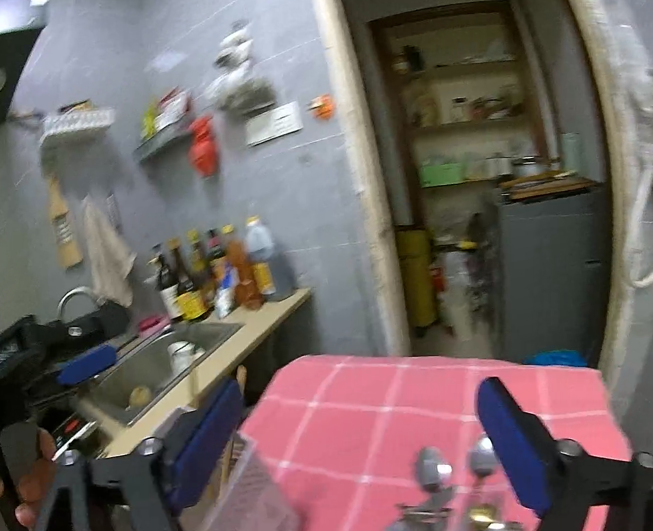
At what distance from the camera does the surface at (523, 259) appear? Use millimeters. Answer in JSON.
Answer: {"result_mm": 1005}
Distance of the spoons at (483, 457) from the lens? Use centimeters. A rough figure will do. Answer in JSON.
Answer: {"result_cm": 27}
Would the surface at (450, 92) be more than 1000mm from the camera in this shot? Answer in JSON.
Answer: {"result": true}
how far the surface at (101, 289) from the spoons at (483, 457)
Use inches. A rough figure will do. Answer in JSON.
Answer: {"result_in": 40}
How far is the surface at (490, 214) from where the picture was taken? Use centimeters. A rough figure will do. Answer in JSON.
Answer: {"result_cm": 119}
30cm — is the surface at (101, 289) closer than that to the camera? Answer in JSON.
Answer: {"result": false}
